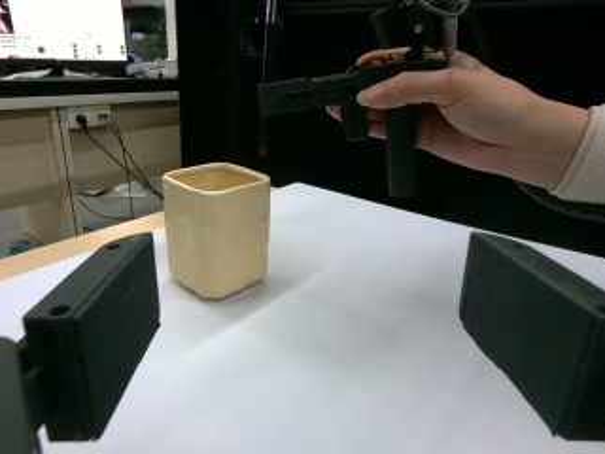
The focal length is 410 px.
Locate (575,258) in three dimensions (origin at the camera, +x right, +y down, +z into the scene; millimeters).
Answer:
(336, 39, 524)

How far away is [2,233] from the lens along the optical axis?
1.864 meters

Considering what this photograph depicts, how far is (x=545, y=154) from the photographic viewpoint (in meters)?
0.297

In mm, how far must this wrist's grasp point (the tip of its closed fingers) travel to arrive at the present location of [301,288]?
306

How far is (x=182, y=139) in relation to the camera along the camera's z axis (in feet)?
4.871

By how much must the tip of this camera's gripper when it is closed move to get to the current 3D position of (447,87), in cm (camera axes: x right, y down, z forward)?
(9.3, -10.0, 16.5)

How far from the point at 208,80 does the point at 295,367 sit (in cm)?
130.1

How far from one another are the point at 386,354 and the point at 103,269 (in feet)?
0.951

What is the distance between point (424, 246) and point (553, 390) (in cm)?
46.7

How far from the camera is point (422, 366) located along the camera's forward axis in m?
0.323

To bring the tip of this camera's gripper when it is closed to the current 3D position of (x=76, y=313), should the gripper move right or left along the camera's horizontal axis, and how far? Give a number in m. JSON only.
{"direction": "left", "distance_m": 0.040}

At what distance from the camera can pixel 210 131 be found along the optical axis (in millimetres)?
1524

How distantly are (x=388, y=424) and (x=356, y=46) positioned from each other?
1.123 m

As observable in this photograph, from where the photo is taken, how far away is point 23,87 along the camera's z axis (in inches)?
37.73

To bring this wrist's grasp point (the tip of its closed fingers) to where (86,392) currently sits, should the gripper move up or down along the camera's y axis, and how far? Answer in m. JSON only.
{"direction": "down", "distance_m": 0.020}

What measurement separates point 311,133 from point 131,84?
0.581 metres

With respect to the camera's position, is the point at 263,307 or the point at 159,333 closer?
the point at 159,333

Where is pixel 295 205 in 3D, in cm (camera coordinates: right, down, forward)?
(-1.2, -3.4, 64.4)

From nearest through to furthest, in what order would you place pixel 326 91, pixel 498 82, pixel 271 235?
1. pixel 498 82
2. pixel 326 91
3. pixel 271 235

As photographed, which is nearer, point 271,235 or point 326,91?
point 326,91

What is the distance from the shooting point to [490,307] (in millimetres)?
93

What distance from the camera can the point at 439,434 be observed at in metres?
0.265

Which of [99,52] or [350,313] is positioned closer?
[350,313]

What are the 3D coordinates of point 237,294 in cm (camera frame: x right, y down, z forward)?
(-6.4, 6.5, 39.7)

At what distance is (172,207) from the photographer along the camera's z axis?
364mm

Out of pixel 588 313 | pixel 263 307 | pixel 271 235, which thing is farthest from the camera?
pixel 271 235

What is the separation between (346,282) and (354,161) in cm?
89.3
